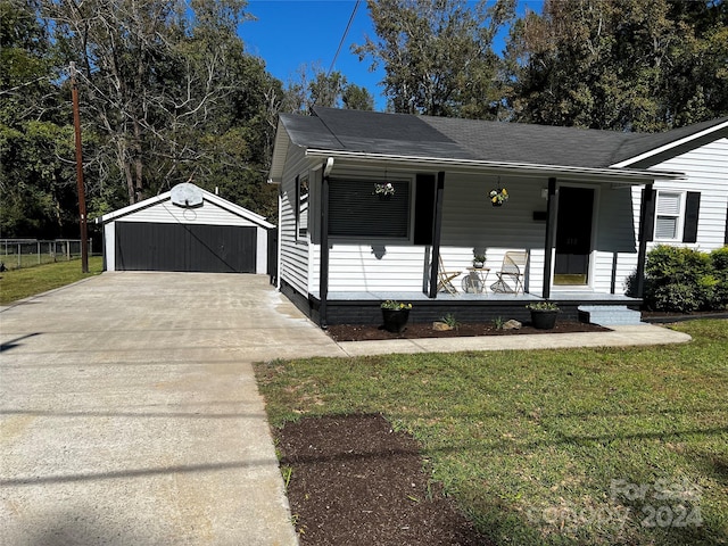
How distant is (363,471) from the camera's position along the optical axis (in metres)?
2.81

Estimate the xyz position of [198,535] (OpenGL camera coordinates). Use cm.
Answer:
(-77, -123, -221)

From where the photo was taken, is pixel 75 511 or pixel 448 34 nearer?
pixel 75 511

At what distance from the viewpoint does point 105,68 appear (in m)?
24.1

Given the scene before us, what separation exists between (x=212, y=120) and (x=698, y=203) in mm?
26268

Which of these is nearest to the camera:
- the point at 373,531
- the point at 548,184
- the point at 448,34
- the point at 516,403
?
the point at 373,531

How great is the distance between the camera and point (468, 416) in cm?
364

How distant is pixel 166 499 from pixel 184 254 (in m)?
16.2

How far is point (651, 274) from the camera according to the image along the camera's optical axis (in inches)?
348

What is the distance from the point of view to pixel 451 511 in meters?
2.43

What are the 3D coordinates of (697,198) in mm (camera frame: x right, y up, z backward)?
(6616, 1476, -9352)

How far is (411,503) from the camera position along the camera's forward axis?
8.20 ft

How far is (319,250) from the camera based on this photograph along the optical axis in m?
7.91

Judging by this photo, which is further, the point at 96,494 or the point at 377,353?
the point at 377,353

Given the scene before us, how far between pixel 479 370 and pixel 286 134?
6573 mm

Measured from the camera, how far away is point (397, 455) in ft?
9.86

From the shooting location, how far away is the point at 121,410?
374cm

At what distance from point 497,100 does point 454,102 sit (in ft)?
9.80

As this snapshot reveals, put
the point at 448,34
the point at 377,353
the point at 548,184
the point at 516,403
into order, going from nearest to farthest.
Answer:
the point at 516,403, the point at 377,353, the point at 548,184, the point at 448,34

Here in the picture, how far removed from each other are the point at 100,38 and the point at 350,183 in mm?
21746

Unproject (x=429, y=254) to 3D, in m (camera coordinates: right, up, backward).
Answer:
(1.15, 0.33, -8.32)

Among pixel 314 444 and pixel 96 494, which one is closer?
pixel 96 494

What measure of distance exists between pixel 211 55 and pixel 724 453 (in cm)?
3151
